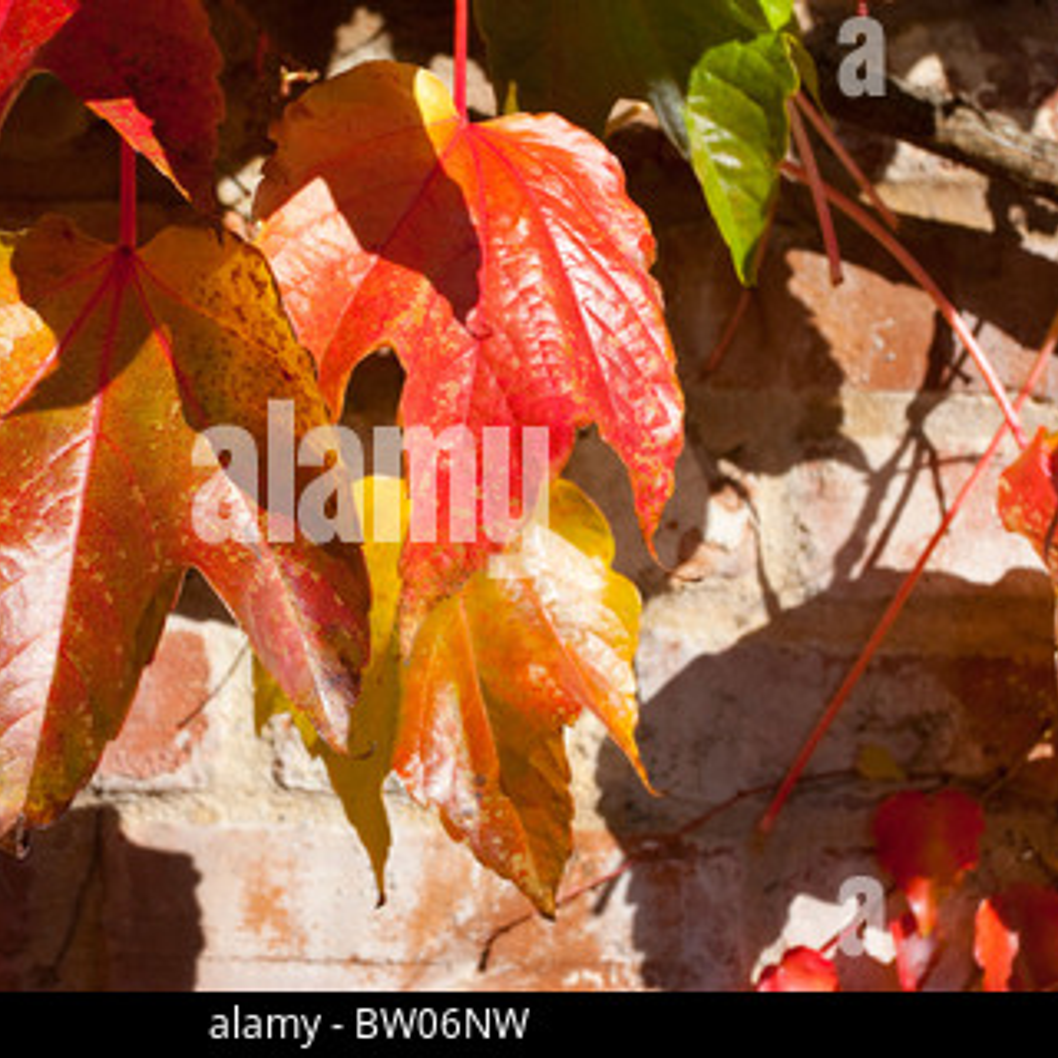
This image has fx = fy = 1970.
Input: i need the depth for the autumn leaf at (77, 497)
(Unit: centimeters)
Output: 51.4 centimeters from the camera.
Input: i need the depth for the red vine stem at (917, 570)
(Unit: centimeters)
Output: 65.4 centimeters from the camera.
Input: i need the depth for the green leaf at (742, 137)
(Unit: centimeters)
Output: 52.1 centimeters from the camera.
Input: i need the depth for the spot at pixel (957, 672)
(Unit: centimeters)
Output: 68.2 centimeters from the camera.
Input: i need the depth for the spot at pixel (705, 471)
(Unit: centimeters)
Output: 67.3 centimeters from the camera.
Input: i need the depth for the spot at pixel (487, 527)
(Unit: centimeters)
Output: 48.5 centimeters from the camera.
